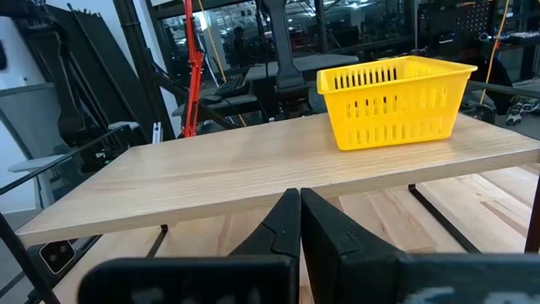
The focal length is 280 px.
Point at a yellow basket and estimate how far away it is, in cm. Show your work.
Position in the image: (392, 97)
Edge pixels: (327, 109), (462, 93)
Size in pixels = sqrt((462 - 327)^2 + (109 - 93)^2) = 136 px
True size: about 11.1 cm
Depth = focal length * true size / size in pixels = 280 * 11.1 / 136 = 22.9 cm
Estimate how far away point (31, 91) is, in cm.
182.5
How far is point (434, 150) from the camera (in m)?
0.214
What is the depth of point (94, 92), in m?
2.787
